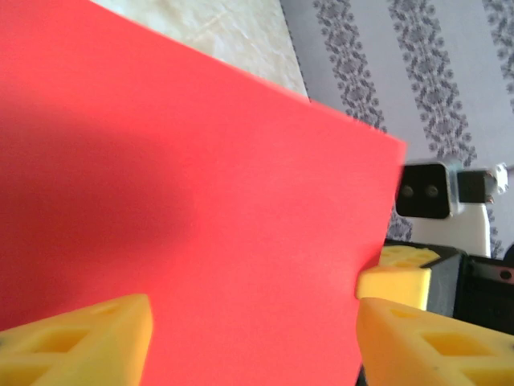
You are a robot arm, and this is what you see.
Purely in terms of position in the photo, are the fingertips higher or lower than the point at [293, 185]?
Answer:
lower
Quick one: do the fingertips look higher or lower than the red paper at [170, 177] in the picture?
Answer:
lower
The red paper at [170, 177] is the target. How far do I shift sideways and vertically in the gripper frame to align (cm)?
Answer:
2.9 to the left, 2.9 up
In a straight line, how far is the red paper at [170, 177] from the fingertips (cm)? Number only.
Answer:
5.3
